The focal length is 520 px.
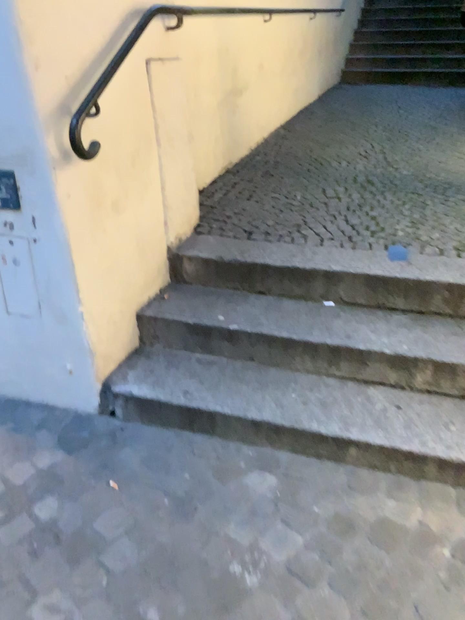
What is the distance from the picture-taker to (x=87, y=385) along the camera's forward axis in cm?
187

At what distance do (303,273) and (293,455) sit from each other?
0.73 meters

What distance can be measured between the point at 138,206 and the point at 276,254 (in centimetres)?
59

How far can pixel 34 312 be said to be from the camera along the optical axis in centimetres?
182

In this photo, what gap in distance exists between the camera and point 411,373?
68.9 inches

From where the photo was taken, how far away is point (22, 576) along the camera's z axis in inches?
52.5

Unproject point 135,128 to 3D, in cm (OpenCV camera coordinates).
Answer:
(-36, -65, 192)

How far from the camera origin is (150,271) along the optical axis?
6.98ft

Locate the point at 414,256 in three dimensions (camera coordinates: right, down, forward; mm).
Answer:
(744, -189, 2109)

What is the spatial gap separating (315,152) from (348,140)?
21.0 inches

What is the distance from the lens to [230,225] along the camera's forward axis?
97.8 inches

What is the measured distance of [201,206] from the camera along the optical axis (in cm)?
273

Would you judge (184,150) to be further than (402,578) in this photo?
Yes

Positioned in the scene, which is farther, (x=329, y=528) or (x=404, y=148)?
(x=404, y=148)

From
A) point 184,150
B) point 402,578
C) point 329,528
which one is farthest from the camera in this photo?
point 184,150

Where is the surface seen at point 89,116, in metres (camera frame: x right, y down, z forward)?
(-0.45, -0.59, 1.65)

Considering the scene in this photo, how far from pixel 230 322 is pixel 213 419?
0.38 metres

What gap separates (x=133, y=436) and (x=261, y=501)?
517 mm

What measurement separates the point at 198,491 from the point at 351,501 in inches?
17.8

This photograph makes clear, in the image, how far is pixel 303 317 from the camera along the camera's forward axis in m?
1.98

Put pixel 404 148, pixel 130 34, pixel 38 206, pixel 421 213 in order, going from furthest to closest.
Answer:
pixel 404 148 > pixel 421 213 > pixel 130 34 > pixel 38 206

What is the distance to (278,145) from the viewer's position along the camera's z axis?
3.86 meters

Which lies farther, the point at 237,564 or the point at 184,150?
the point at 184,150
